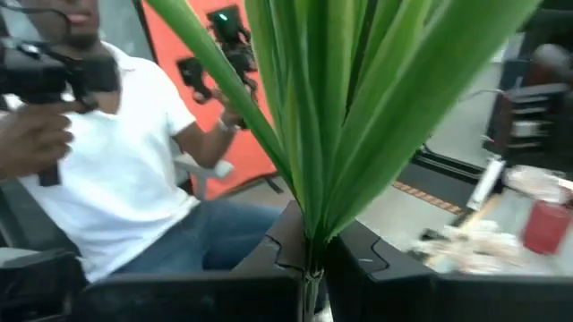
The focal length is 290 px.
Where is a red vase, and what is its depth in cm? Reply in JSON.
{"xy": [550, 216], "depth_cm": 50.6}
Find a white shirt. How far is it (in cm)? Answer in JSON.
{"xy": [118, 201], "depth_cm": 74.2}
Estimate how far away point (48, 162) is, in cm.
38.2
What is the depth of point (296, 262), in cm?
6.2
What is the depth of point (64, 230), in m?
0.704
